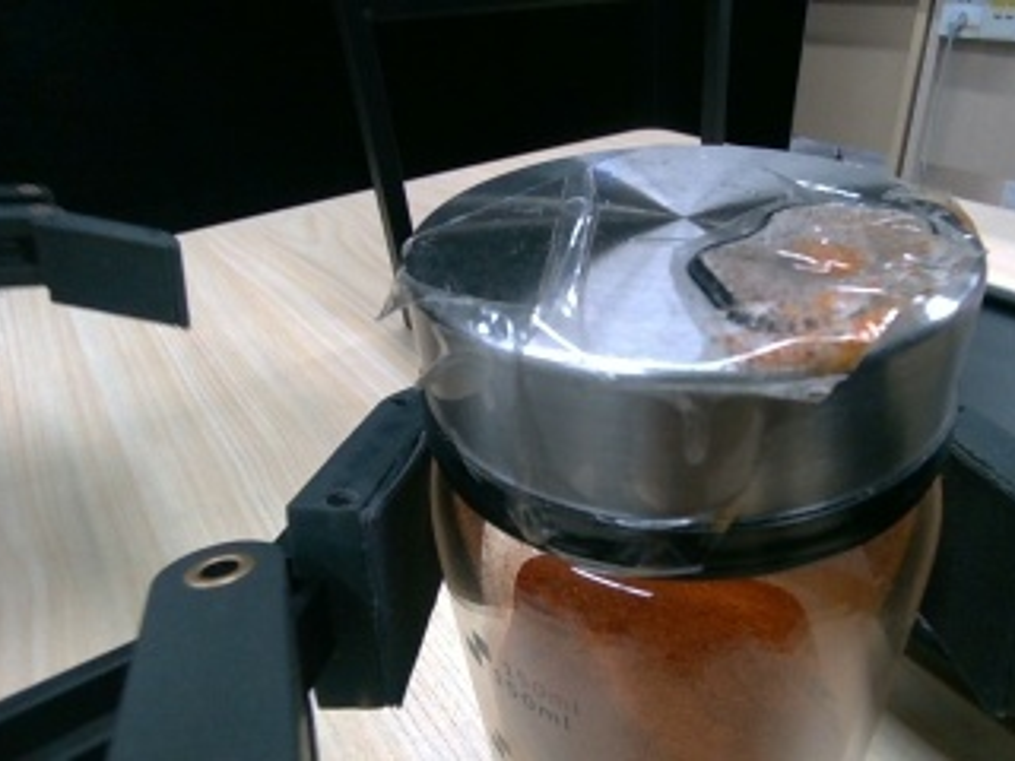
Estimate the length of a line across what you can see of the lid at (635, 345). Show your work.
Physical span ≈ 4.7 cm
Endpoints: (418, 322), (954, 379)
Apparent span = √((954 − 418)² + (379 − 322)²) = 539 px
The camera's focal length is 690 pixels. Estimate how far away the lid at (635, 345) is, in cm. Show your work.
Depth = focal length × physical span / apparent span = 690 × 4.7 / 539 = 6.0 cm
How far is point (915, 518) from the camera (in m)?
0.069
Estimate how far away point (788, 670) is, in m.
0.065
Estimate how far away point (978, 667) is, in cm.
7.8
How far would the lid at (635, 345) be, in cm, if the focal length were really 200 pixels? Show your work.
Depth = focal length × physical span / apparent span = 200 × 4.7 / 539 = 1.7 cm
